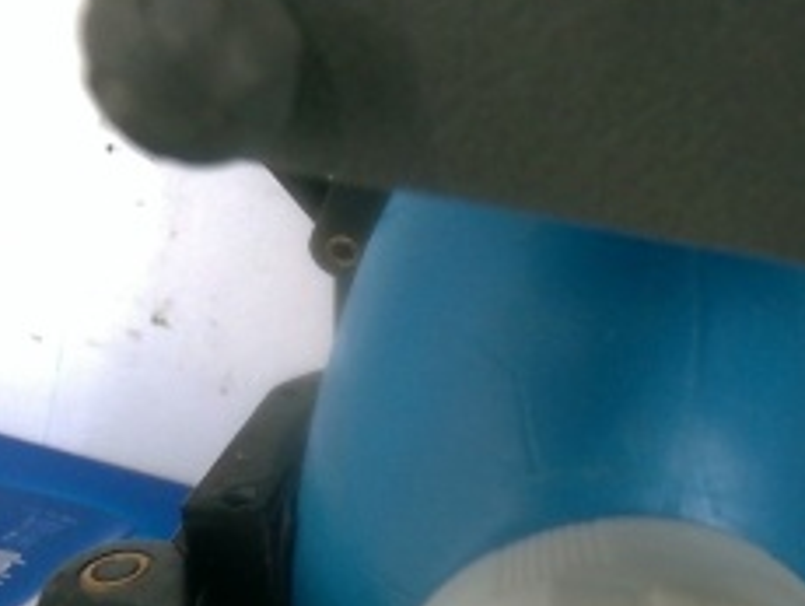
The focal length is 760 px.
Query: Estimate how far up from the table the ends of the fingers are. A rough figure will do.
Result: 234 mm
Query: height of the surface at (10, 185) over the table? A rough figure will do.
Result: 0 mm
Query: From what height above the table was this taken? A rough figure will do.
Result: 342 mm
